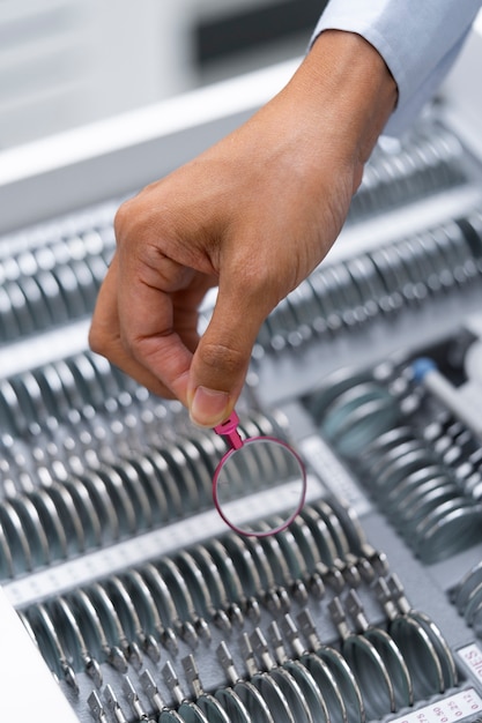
**Question:** Roughly how far is the pink lens rim @ <288, 519> from the metal trial lens @ <258, 482> in the actual scene? In centimetres, please. Number only.
**Answer:** 2.4

**Question:** Does the metal trial lens @ <258, 482> measure less than 8 centimetres from side to side? Reply YES or NO.
**Answer:** YES.

**Question:** 2 centimetres wide hole, the pink lens rim @ <288, 519> pass or not
Reply YES or NO.
**Answer:** NO.

